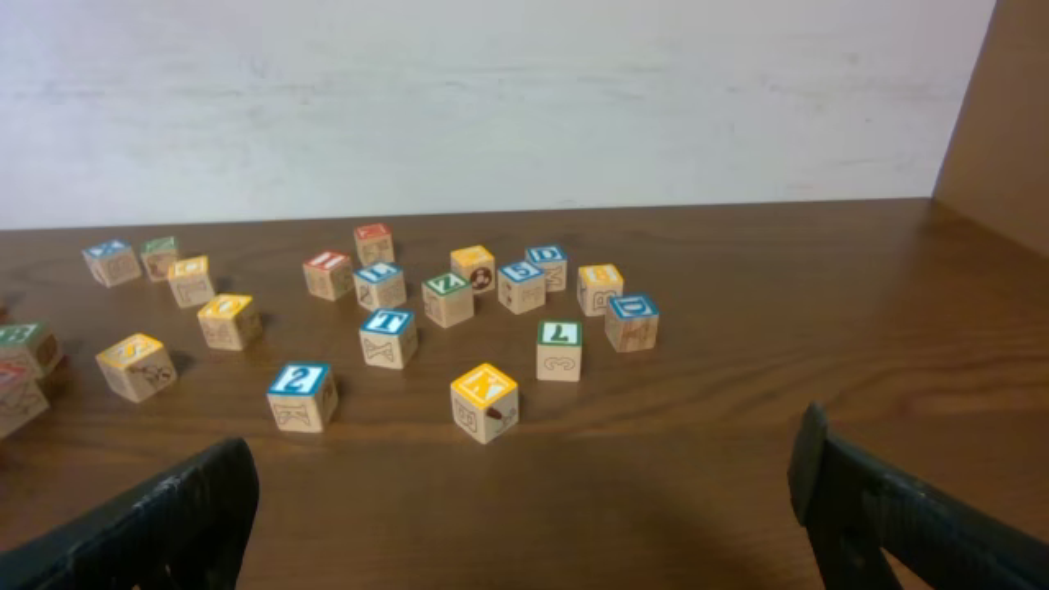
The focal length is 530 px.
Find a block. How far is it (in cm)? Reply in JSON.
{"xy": [482, 390], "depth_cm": 31.3}
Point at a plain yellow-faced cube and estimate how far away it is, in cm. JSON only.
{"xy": [136, 366], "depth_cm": 34.2}
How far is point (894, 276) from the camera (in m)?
0.485
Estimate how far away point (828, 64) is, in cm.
56.5
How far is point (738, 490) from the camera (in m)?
0.289
